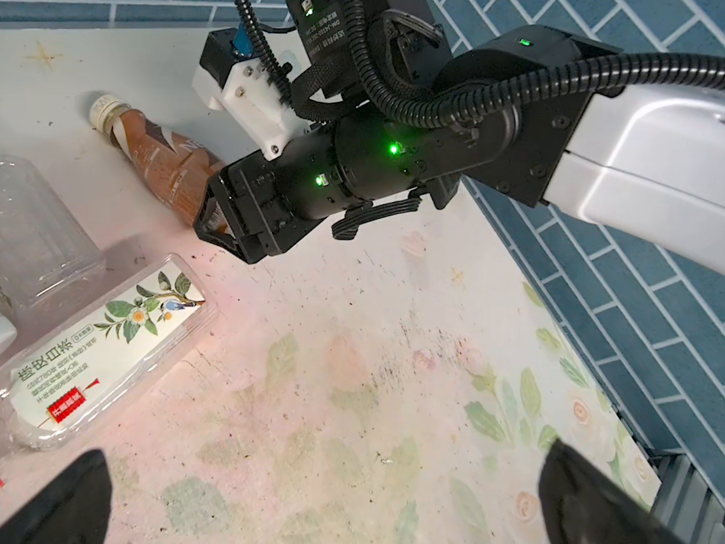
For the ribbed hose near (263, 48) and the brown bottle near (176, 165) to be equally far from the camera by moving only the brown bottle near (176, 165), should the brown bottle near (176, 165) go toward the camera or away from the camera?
Toward the camera.
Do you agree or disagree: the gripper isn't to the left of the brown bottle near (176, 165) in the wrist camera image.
Agree.
